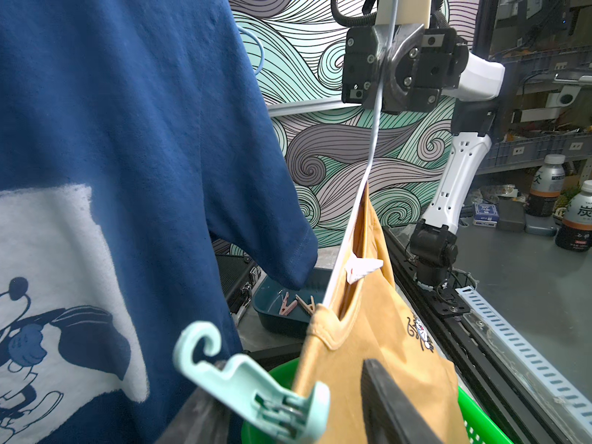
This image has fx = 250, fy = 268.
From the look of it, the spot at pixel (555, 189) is 674 mm from the camera.
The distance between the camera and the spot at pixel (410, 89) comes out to 242 mm.
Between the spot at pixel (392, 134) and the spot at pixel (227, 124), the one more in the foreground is the spot at pixel (227, 124).
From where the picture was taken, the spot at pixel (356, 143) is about 795 mm away.
